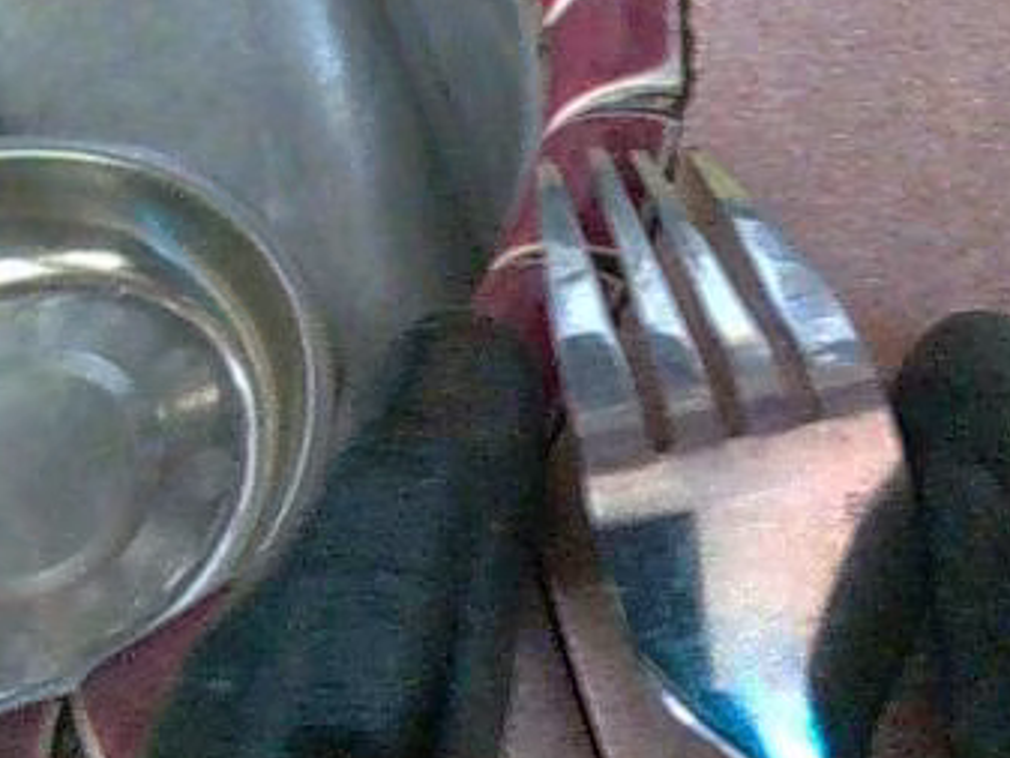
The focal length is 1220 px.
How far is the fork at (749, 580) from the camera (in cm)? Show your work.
Actual size: about 2.1 cm
Endpoints: (621, 606), (903, 550)
Apparent size = sqrt((903 - 621)^2 + (606 - 550)^2) = 288 px
Depth = focal length * actual size / apparent size = 1220 * 2.1 / 288 = 8.9 cm
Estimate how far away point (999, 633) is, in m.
0.076
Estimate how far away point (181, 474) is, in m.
0.257
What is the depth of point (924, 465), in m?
0.091
